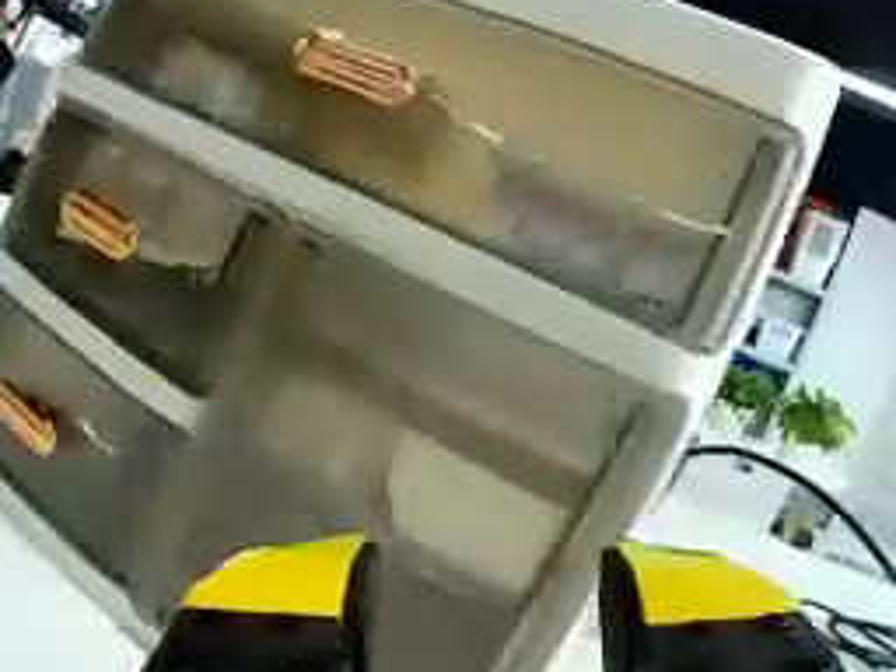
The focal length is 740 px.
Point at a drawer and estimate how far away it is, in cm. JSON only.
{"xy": [607, 176], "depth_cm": 17.1}
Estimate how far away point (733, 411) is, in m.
3.065
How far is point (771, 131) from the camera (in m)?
0.164
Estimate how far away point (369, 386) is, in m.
0.173
